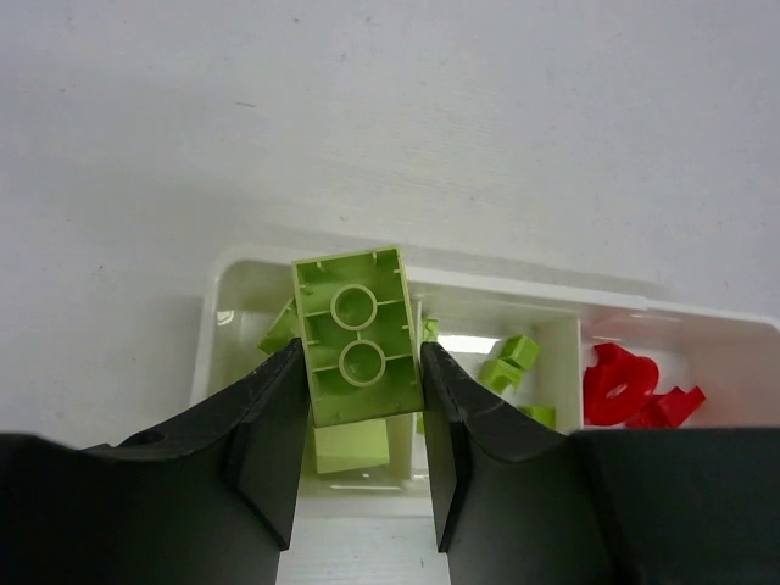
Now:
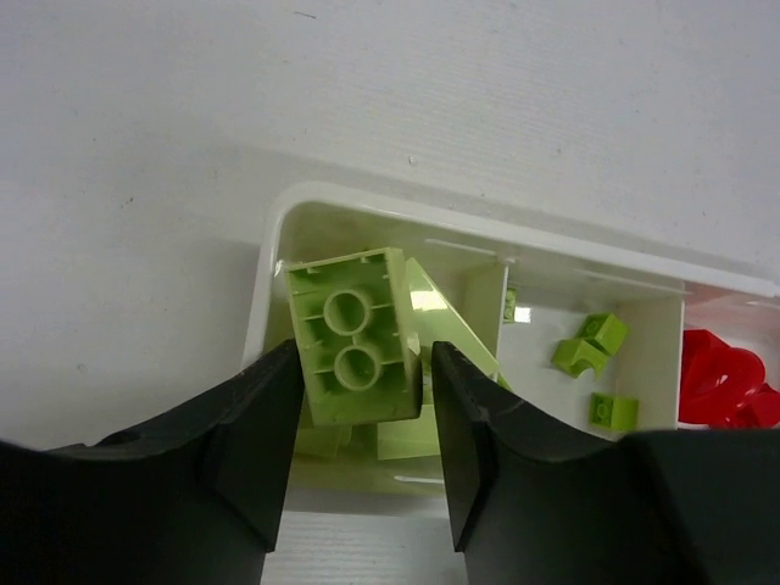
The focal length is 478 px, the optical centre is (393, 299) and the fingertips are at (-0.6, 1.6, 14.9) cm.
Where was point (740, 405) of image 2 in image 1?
[641, 407]
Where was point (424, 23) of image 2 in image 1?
[349, 103]
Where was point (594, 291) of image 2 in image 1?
[509, 317]
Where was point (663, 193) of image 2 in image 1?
[570, 228]
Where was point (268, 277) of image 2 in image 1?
[211, 326]
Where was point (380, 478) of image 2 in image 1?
[321, 488]
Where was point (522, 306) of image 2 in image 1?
[444, 334]
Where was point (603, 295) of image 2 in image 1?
[515, 319]
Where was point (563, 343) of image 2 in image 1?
[487, 363]
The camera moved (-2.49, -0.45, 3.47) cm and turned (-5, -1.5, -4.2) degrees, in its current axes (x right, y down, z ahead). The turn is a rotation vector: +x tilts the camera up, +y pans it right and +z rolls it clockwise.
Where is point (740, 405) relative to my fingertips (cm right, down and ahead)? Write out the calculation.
Match in image 1: (641, 407)
Lens distortion: small
Without the rotation = (641, 407) rotated by (5, 1.5, 4.2) degrees = (646, 383)
Disparity in x = 646 - 740 = -94 px
Pixels from centre = 646 - 393 = 253 px
Depth = (focal length * move right - pixels from centre * move ahead) / disparity = (478 * (-2.49) - 253 * 3.47) / (-94) = (-1190.22 - 877.91) / (-94) = -2068.13 / (-94) = 22.0 cm
Right of the camera ~ 16.2 cm
Down from the camera ~ 4.9 cm
From the fingertips = (right, down, depth) - fingertips = (16.2, 4.9, 22.0) - (-0.6, 1.6, 14.9) = (16.8, 3.3, 7.1) cm
Would the fingertips close on that exact spot? no
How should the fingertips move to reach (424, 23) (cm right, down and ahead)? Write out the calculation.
Match in image 1: (349, 103)
Lens distortion: small
Without the rotation = (349, 103) rotated by (5, 1.5, 4.2) degrees = (377, 50)
Disparity in x = 377 - 424 = -47 px
Pixels from centre = 377 - 393 = -16 px
Depth = (focal length * move right - pixels from centre * move ahead) / disparity = (478 * (-2.49) - (-16) * 3.47) / (-47) = (-1190.22 - (-55.52)) / (-47) = -1134.7 / (-47) = 24.1 cm
Right of the camera = (x - centre x) * depth / focal length = (424 - 393) * 24.1 / 478 = 1.6 cm
Down from the camera = (y - centre y) * depth / focal length = (23 - 299) * 24.1 / 478 = -13.9 cm
From the fingertips = (right, down, depth) - fingertips = (1.6, -13.9, 24.1) - (-0.6, 1.6, 14.9) = (2.2, -15.5, 9.2) cm
Would the fingertips close on that exact spot? no
